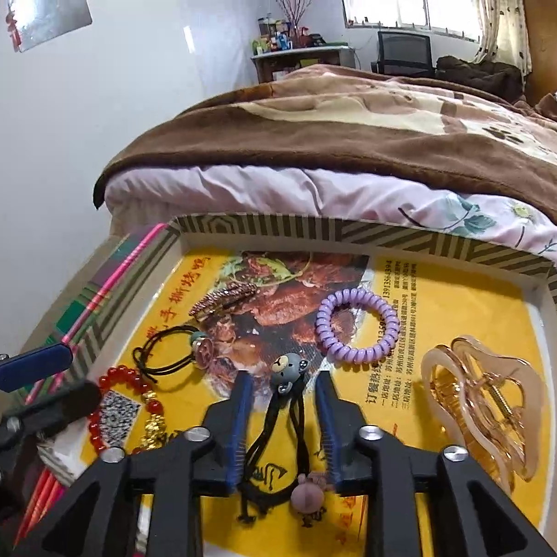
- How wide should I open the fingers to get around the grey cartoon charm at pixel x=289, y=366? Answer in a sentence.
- It's about 2.2 cm across.
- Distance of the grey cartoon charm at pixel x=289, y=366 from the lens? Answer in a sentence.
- Its depth is about 14.9 cm.
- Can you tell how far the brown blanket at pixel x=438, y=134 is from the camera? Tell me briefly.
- About 47.6 cm from the camera.
